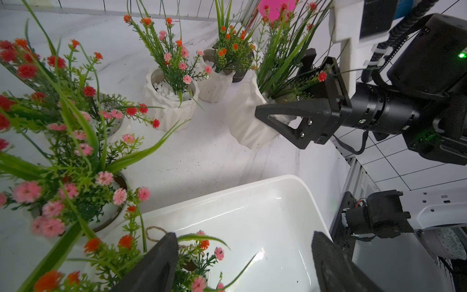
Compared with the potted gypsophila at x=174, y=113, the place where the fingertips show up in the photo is lower.
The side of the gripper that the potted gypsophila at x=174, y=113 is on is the left.
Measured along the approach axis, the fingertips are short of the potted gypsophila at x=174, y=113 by 8 inches.
